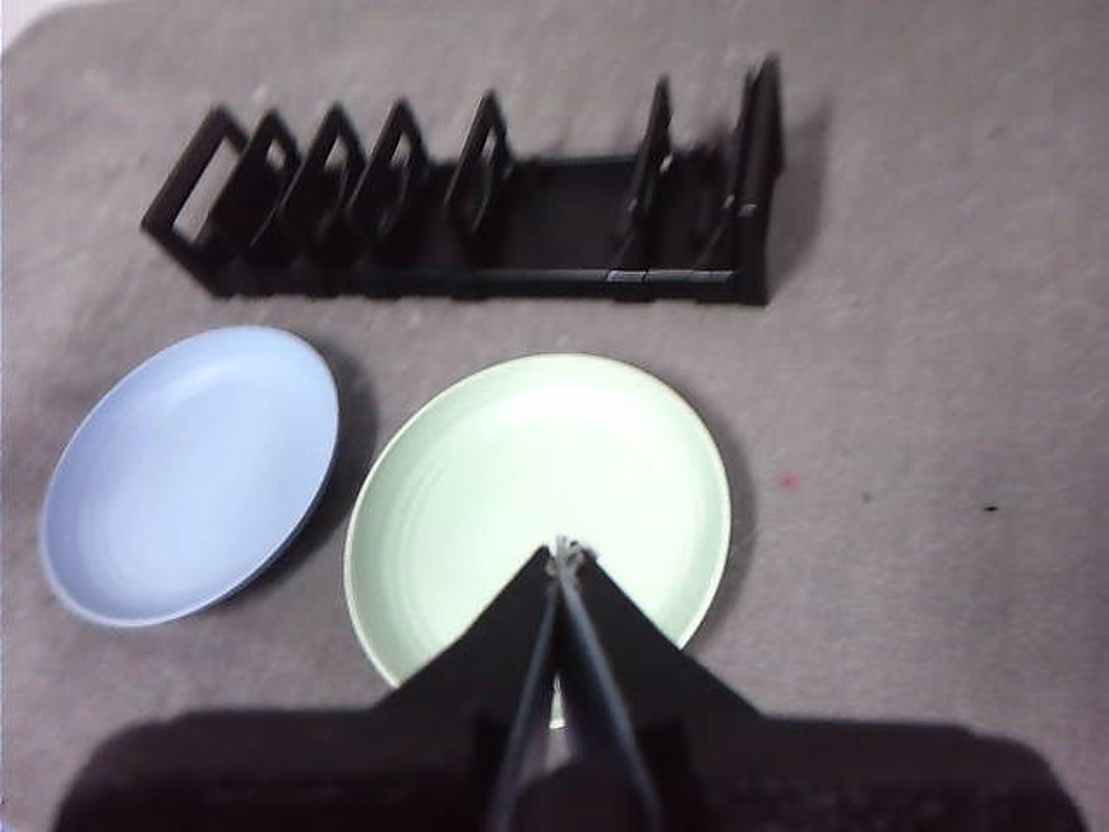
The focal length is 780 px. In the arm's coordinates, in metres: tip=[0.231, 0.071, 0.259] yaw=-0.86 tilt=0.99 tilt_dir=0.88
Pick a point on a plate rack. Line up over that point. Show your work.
Plate rack: pixel (477, 193)
Spot straight below the gripper: (708, 797)
Offset right in the picture ≈ -0.117 m
Offset up in the picture ≈ 0.373 m
Picture right, in the arm's axes = (cos(yaw), sin(yaw)) = (cos(-0.86), sin(-0.86)) = (0.652, -0.758)
Picture up, in the arm's axes = (-sin(yaw), cos(yaw)) = (0.758, 0.652)
Move = offset right * picture right + offset up * picture up = -0.117 * (0.652, -0.758) + 0.373 * (0.758, 0.652) = (0.206, 0.332) m
Target = tip + move = (0.231, 0.071) + (0.206, 0.332) = (0.437, 0.403) m
Length of the move = sqrt(0.206^2 + 0.332^2) = 0.391 m
Lined up already (within 0.02 m)? 0.391 >= 0.02, so no
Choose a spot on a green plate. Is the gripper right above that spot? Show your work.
Green plate: pixel (539, 503)
Spot straight below the gripper: (708, 797)
Offset right in the picture ≈ -0.077 m
Offset up in the picture ≈ 0.147 m
Picture right, in the arm's axes = (cos(yaw), sin(yaw)) = (cos(-0.86), sin(-0.86)) = (0.652, -0.758)
Picture up, in the arm's axes = (-sin(yaw), cos(yaw)) = (0.758, 0.652)
Move = offset right * picture right + offset up * picture up = -0.077 * (0.652, -0.758) + 0.147 * (0.758, 0.652) = (0.061, 0.154) m
Target = tip + move = (0.231, 0.071) + (0.061, 0.154) = (0.292, 0.225) m
Length of the move = sqrt(0.061^2 + 0.154^2) = 0.166 m
Lined up (within 0.02 m)? 0.166 >= 0.02, so no
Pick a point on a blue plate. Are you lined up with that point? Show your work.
Blue plate: pixel (188, 470)
Spot straight below the gripper: (708, 797)
Offset right in the picture ≈ -0.311 m
Offset up in the picture ≈ 0.199 m
Picture right, in the arm's axes = (cos(yaw), sin(yaw)) = (cos(-0.86), sin(-0.86)) = (0.652, -0.758)
Picture up, in the arm's axes = (-sin(yaw), cos(yaw)) = (0.758, 0.652)
Move = offset right * picture right + offset up * picture up = -0.311 * (0.652, -0.758) + 0.199 * (0.758, 0.652) = (-0.052, 0.365) m
Target = tip + move = (0.231, 0.071) + (-0.052, 0.365) = (0.179, 0.436) m
Length of the move = sqrt((-0.052)^2 + 0.365^2) = 0.369 m
Lined up (within 0.02 m)? 0.369 >= 0.02, so no
